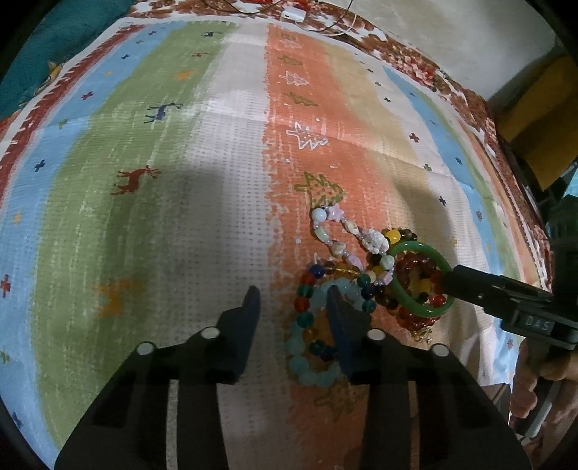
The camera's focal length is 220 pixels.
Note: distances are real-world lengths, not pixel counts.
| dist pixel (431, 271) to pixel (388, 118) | 245 millimeters. |
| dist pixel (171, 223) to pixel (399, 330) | 183 millimeters. |
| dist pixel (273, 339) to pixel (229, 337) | 50 millimeters. |
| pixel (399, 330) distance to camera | 152 millimeters. |
